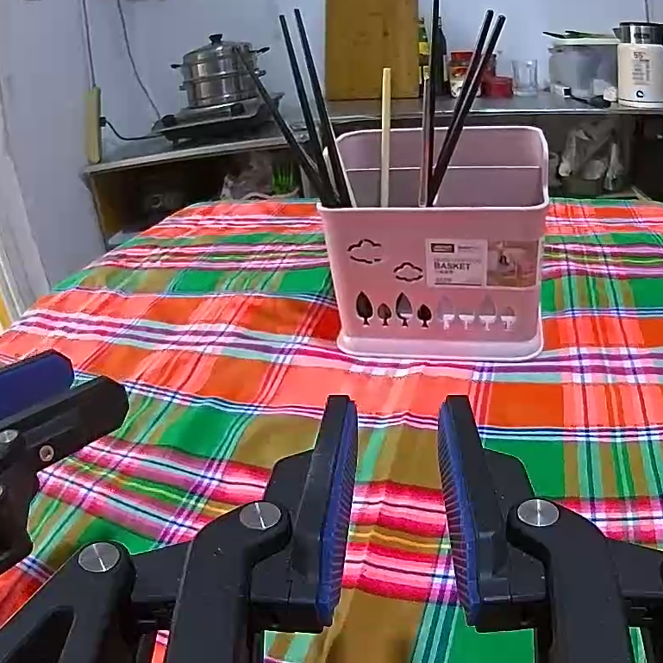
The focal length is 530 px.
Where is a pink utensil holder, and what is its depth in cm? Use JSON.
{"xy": [447, 278], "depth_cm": 33.8}
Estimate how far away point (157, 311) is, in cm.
44.5
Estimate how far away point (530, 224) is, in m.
0.310
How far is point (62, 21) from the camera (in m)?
1.203
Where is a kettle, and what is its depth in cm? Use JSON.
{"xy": [643, 60], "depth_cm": 120.9}
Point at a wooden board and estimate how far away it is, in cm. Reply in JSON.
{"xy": [370, 9], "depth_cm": 157.8}
